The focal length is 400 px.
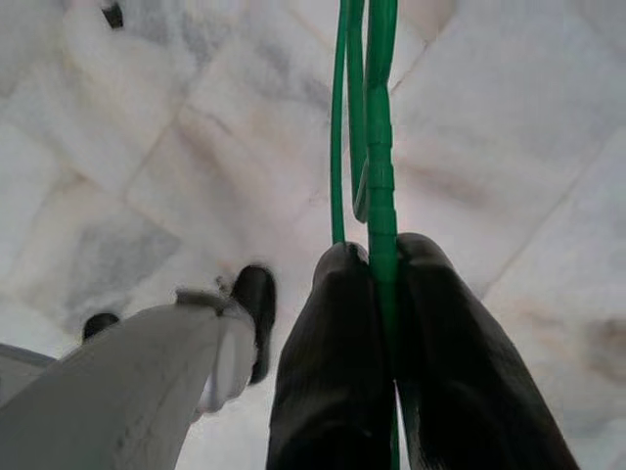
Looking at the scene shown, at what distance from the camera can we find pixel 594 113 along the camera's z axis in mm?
645

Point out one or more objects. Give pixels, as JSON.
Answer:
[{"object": "green hanger", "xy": [379, 147]}]

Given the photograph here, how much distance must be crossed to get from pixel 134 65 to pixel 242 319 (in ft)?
1.744

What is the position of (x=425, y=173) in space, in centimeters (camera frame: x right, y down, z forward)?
(18.4, -9.5, 65.8)

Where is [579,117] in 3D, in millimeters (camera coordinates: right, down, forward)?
(432, -185, 646)

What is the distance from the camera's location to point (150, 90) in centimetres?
67.6

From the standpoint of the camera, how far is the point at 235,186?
0.671 metres

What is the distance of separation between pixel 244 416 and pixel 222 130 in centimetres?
48.6

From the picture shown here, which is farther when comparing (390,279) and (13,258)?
(13,258)

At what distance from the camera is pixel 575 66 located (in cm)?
64.5

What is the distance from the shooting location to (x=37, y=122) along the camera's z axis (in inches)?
27.15

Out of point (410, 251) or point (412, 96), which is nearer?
point (410, 251)

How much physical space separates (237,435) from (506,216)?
1.909 feet

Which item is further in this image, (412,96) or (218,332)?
(412,96)

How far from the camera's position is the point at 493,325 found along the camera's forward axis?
0.215 feet

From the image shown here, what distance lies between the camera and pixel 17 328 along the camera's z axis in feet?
2.291

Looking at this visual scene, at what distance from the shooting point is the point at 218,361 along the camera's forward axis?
341 mm

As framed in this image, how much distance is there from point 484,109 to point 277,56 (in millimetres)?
354
